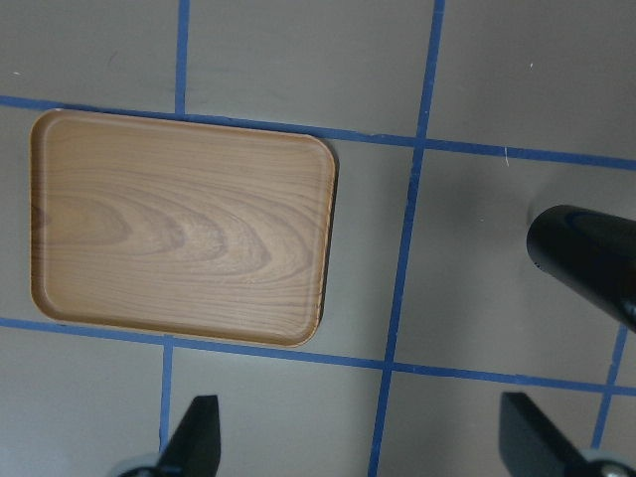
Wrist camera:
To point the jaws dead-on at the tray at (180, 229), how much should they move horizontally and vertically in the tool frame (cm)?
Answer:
Left 16.0 cm and up 3.5 cm.
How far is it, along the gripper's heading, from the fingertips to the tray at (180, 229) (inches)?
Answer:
12.9 in.
